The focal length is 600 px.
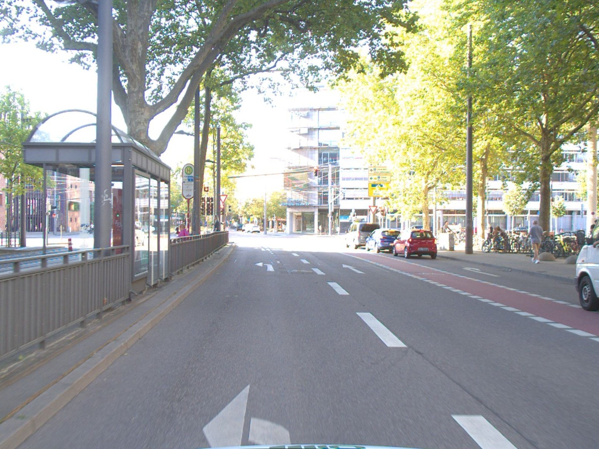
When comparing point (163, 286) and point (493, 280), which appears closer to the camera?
point (163, 286)

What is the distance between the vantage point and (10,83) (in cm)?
3785

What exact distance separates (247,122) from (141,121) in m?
24.1

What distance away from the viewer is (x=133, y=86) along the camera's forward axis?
51.8 feet

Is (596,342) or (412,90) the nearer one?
(596,342)

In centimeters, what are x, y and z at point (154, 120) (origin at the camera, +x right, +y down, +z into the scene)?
(-396, -271, 1638)

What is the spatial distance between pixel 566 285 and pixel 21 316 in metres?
16.3

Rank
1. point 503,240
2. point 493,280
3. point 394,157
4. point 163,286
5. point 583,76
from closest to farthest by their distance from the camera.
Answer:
point 163,286, point 493,280, point 583,76, point 503,240, point 394,157

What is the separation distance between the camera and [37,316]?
239 inches

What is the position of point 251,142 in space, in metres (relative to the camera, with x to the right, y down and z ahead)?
(-3.26, -5.26, 40.52)

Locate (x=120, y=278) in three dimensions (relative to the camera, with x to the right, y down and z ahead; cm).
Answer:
(-284, 81, 951)

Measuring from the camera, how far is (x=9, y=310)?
17.8 ft

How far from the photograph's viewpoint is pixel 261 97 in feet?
94.6

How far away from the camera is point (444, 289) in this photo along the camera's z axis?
624 inches

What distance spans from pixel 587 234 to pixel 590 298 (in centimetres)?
129

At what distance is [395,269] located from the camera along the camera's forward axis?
23.6 meters

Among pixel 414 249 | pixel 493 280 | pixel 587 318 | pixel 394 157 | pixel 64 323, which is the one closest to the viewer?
pixel 64 323

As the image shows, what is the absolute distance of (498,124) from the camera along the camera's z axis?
99.5 feet

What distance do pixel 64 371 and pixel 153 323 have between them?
302 centimetres

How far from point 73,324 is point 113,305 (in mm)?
1834

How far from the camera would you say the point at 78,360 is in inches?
245

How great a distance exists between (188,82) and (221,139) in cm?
2484

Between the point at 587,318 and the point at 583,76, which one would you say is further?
the point at 583,76
